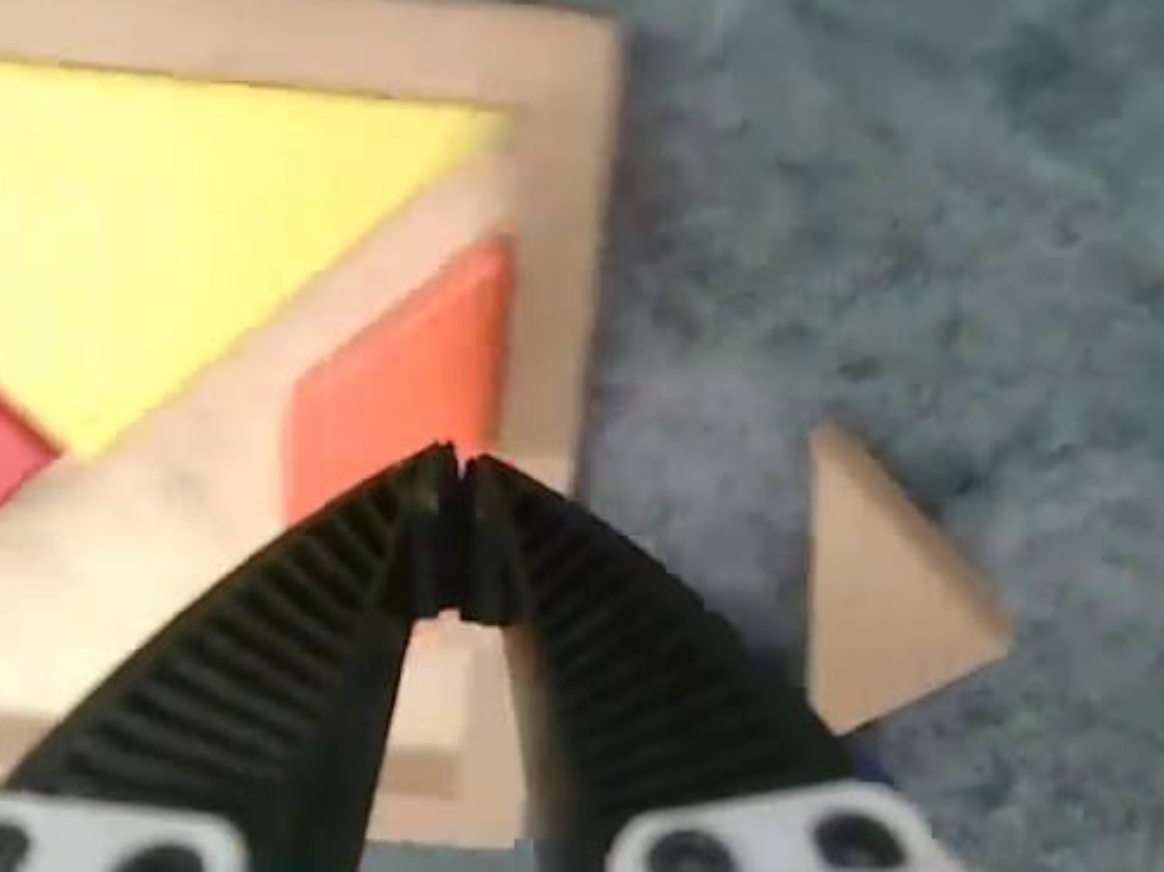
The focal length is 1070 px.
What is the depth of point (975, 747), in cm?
15.9
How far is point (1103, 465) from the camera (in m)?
0.139
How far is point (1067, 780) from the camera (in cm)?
16.1
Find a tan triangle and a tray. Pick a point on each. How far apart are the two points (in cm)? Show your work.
Tan triangle: pixel (892, 581), depth ≈ 13.4 cm
Tray: pixel (577, 214), depth ≈ 12.0 cm
Gap in the image plane ≈ 6.0 cm
Depth gap = 13.4 − 12.0 = 1.4 cm
Distance = √(gap in the image plane² + depth gap²) = √(6.0² + 1.4²) = 6.2 cm
